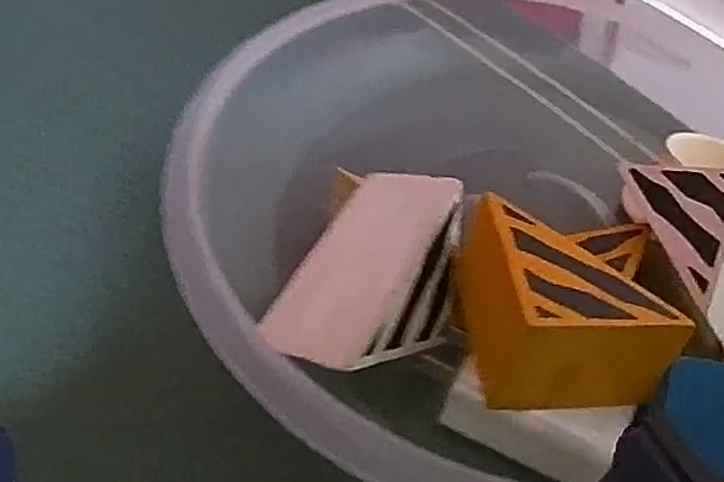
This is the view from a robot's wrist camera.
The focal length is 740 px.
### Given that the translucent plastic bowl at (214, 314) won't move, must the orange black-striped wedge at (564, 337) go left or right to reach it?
left

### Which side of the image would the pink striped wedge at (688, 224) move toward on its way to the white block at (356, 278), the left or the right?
left

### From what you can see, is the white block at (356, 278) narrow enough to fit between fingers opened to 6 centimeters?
Yes.

